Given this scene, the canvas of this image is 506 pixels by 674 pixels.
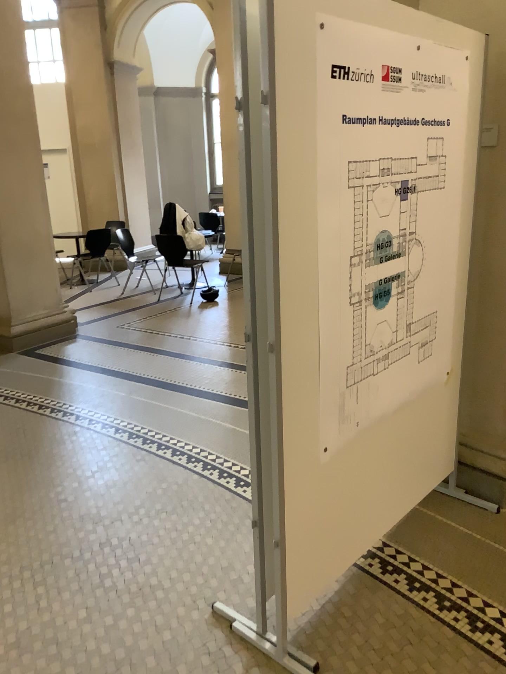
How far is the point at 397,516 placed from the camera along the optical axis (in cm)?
226

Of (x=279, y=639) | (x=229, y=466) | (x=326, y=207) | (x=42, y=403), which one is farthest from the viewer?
(x=42, y=403)

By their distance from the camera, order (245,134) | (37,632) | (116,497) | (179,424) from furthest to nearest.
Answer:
(179,424) → (116,497) → (37,632) → (245,134)

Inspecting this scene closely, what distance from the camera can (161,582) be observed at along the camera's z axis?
7.03 feet

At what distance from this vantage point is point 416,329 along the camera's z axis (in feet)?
6.78

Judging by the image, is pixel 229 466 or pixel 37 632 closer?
pixel 37 632

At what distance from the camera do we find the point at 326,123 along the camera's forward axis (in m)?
1.48

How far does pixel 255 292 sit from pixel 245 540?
1.26 m

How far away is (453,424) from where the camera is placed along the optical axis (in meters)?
2.54

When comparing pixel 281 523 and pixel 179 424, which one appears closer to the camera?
pixel 281 523

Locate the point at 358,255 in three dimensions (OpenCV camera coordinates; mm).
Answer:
(313, -239, 1688)

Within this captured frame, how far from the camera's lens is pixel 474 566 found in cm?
215

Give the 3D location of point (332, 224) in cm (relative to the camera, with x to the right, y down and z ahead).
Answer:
(22, -31, 156)

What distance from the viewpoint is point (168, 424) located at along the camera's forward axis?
348 cm

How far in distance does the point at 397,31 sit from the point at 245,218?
2.44 ft

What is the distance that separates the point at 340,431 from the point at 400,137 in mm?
948

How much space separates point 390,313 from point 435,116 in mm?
688

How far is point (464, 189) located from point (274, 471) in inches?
53.6

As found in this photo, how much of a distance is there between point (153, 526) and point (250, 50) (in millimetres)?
1953

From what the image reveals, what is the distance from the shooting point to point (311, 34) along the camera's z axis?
1369 mm

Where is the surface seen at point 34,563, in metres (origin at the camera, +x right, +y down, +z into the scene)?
(-0.89, 0.93, 2.28)

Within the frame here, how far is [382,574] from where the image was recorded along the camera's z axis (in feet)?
6.98

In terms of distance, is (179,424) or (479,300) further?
(179,424)
